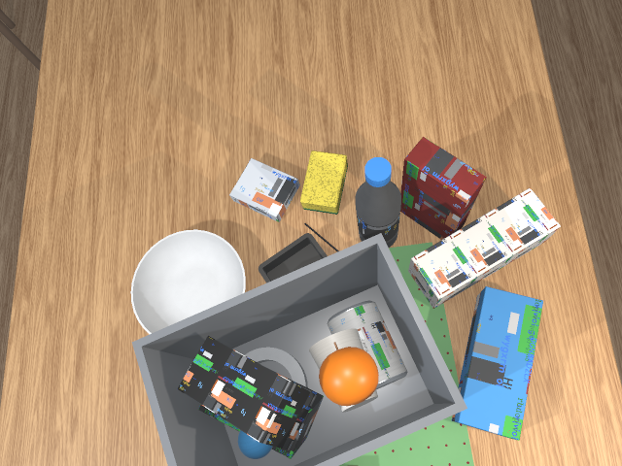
What's the 3D distance the bottle seen at (378,203) to the spot at pixel (152,249) in cm?
36.8 centimeters.
In the actual world, the box seen at (264,189) is how far from the sponge seen at (324,182) in cm?
9.5 centimeters.
Depth of the bottle seen at (378,203) from the viewer in cm?
65.2 centimeters.
